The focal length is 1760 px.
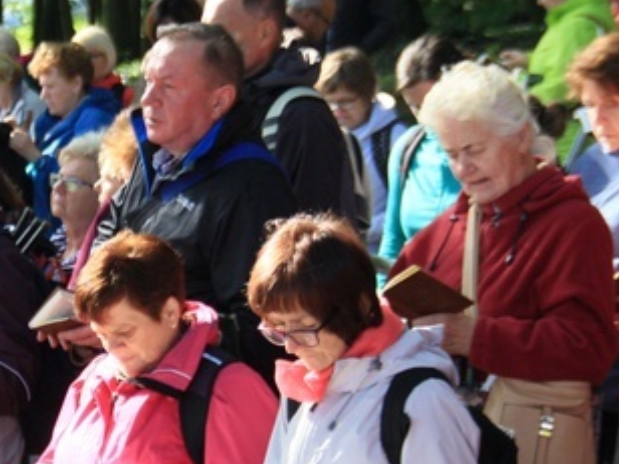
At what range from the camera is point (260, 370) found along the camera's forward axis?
16.7ft

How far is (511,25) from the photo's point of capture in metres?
16.8

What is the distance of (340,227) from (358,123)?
4.33m

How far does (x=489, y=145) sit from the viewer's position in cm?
478

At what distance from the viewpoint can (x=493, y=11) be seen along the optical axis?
16422 millimetres

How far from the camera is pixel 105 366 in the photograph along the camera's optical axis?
14.5 feet

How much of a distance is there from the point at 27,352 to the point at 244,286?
2.39 feet

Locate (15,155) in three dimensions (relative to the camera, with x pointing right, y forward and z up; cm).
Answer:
(-142, 842, 37)

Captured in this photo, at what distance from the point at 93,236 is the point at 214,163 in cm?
71

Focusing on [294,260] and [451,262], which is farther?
[451,262]

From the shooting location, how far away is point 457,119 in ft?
15.7

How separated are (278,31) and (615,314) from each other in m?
1.71

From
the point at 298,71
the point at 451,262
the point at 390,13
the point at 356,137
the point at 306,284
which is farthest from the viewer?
the point at 390,13

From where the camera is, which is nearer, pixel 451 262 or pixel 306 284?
pixel 306 284

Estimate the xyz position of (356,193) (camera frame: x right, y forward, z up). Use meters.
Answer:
(0.19, 7.14, 0.15)

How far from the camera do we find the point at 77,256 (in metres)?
5.80

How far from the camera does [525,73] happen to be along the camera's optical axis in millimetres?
8315

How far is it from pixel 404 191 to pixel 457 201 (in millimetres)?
1267

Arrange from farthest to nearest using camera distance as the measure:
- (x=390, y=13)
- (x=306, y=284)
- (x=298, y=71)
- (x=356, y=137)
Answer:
1. (x=390, y=13)
2. (x=356, y=137)
3. (x=298, y=71)
4. (x=306, y=284)

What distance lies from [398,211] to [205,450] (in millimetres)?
2256

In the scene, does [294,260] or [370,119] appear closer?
[294,260]

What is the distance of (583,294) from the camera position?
467cm

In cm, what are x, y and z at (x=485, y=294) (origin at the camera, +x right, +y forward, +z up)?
(47, 483, -17)
